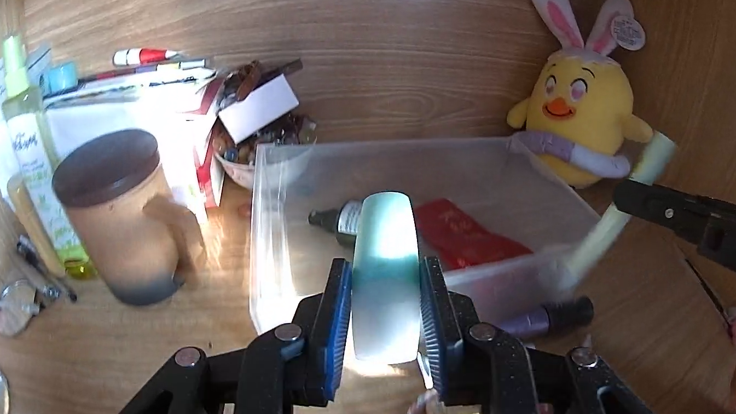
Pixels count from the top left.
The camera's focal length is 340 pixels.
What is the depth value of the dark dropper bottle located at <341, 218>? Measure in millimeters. 260 mm
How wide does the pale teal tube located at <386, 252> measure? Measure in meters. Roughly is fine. 0.02 m
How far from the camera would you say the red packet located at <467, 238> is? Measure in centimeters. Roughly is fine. 29 cm
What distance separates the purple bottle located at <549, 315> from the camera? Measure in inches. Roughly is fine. 8 in
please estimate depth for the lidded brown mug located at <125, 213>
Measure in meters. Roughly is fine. 0.16 m
